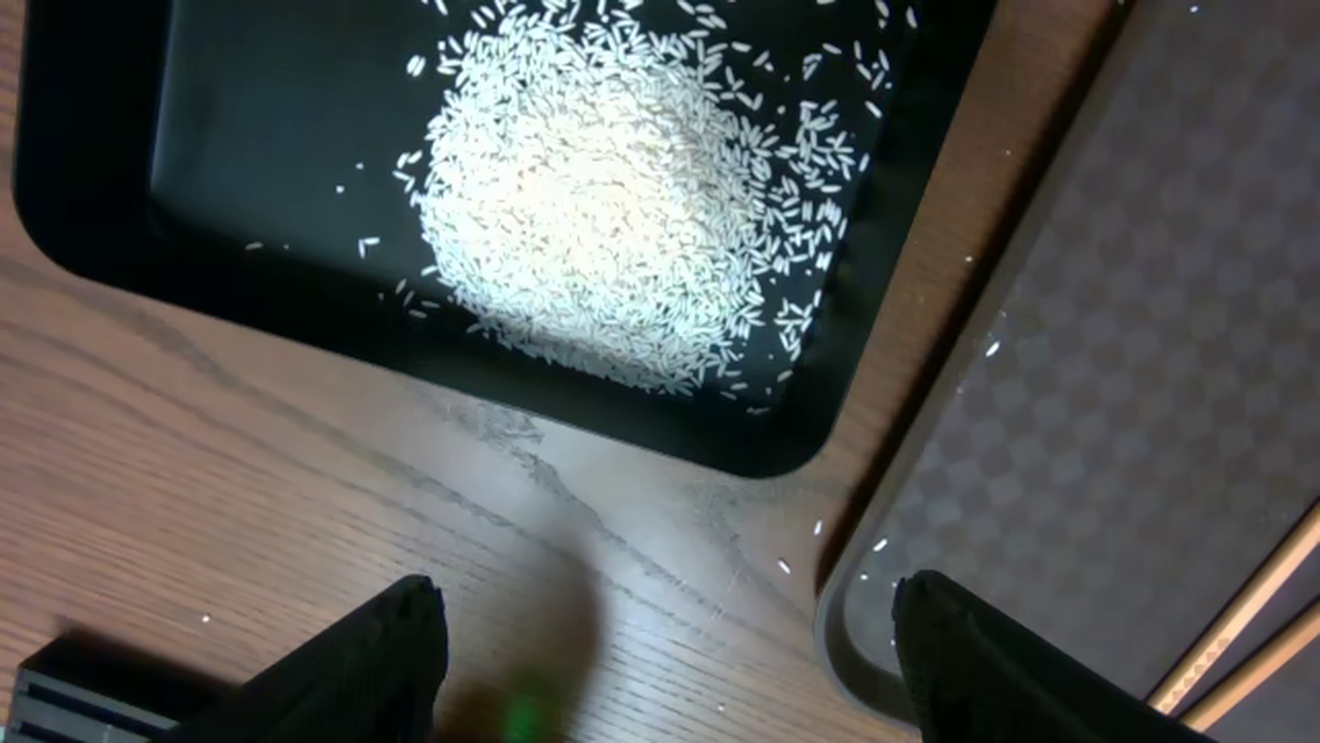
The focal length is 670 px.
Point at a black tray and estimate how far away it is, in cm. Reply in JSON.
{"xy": [207, 186], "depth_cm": 24.4}
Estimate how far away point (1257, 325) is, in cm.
24.6
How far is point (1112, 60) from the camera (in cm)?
22.6
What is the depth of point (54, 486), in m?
0.28
